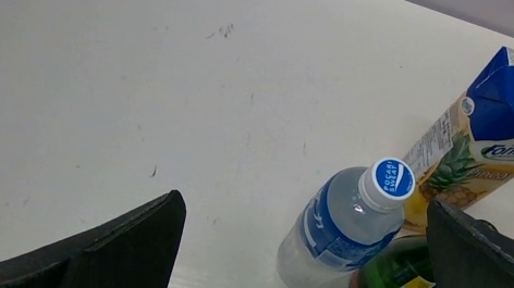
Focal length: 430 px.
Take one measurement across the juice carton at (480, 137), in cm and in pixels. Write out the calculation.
True span ≈ 8.0 cm
Edge pixels: (457, 100), (507, 180)
Span in the image = √((507 − 457)² + (180 − 100)²) = 94 px
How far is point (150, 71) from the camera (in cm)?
48.6
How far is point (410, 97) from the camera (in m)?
0.587
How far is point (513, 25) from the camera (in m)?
0.713
